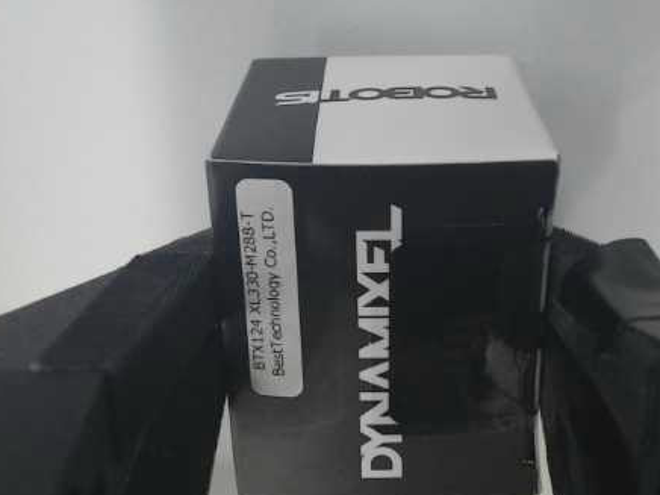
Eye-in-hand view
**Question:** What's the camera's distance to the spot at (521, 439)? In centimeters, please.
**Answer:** 14.7 centimetres

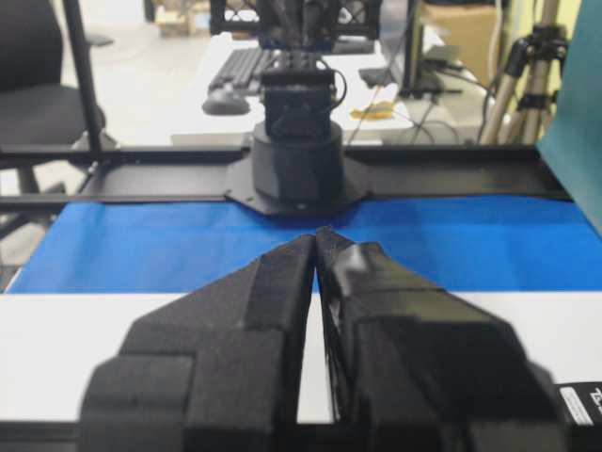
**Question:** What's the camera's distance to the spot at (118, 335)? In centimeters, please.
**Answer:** 46.8 centimetres

